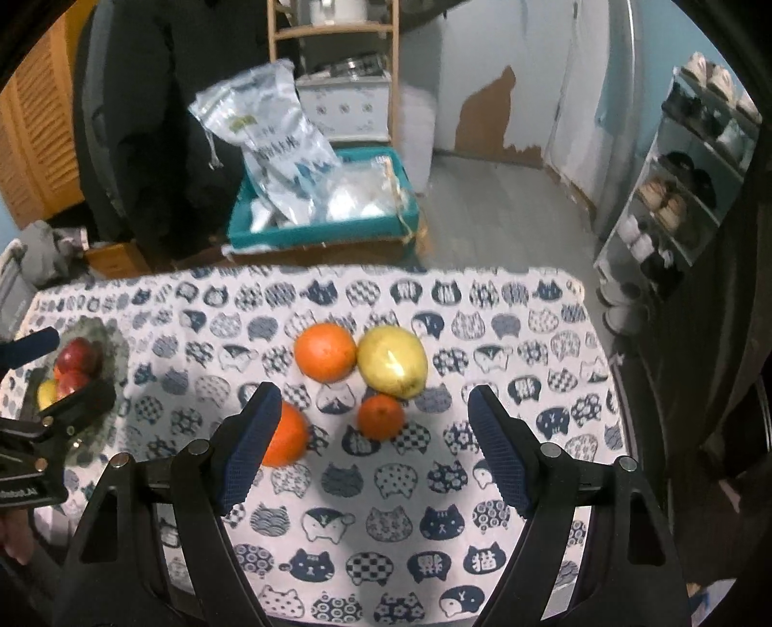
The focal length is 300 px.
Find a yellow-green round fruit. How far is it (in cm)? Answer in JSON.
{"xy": [392, 362], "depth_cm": 26.7}
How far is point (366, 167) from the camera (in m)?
0.467
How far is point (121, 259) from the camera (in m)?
0.728
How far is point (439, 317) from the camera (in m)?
0.352
